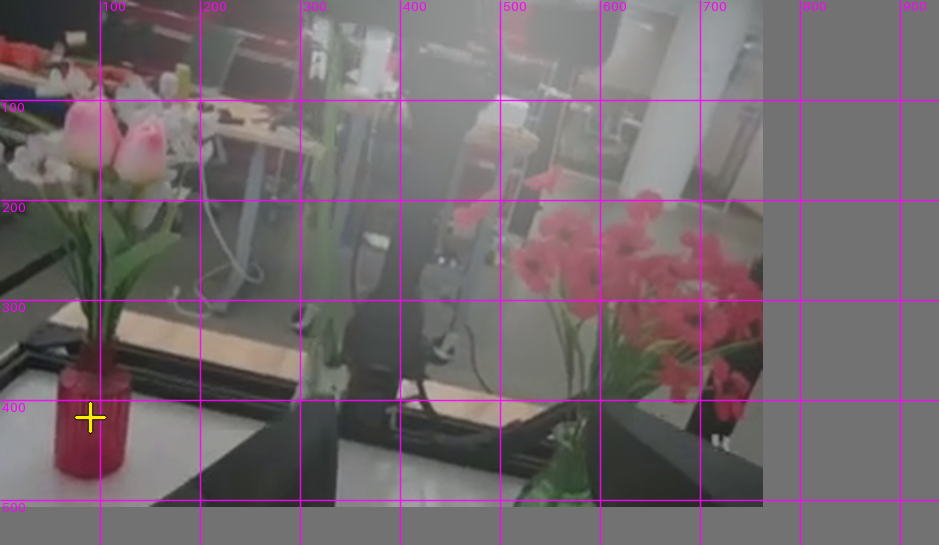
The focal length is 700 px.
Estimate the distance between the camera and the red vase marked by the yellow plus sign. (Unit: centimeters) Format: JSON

{"estimate_cm": 58.7}

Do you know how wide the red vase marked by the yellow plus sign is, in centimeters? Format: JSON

{"estimate_cm": 5.8}

